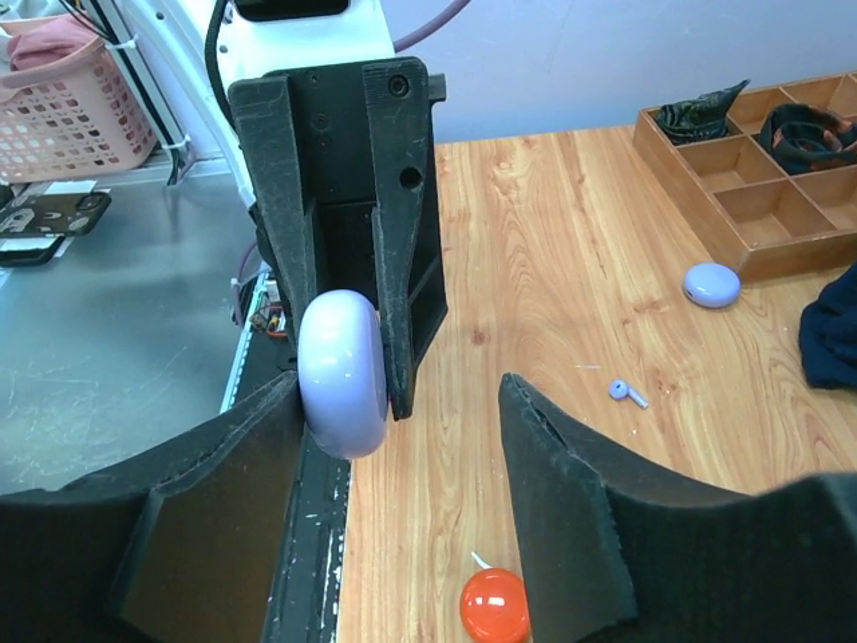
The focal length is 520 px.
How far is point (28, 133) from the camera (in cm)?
70.1
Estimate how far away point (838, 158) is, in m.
0.526
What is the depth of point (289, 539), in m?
0.404
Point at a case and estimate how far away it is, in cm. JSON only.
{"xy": [344, 371], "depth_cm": 13.5}
